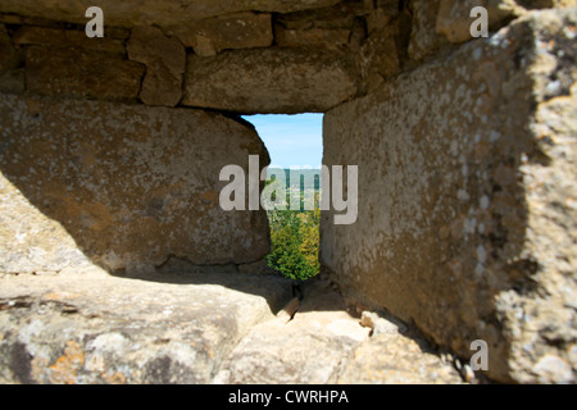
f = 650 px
Prompt: Which object lies further away from the lens, the spot at pixel (493, 57) or the rough stone block seen at (269, 81)?
Response: the rough stone block seen at (269, 81)

Prompt: Range to the spot at pixel (219, 150), in m?
Response: about 1.93 m

Prompt: What's the 3D distance the spot at pixel (493, 57) to the rough stone block seen at (269, 81), in m?
Response: about 0.63 m

Prompt: Give me the depth of the spot at pixel (248, 90). In m, please.
Response: about 1.88 m

Prompt: How far apart, point to point, are the spot at pixel (55, 171) and the spot at pixel (219, 150), in m?
Response: about 0.46 m

Prompt: Say the depth of the spot at pixel (55, 171). In m, please.
Response: about 1.83 m

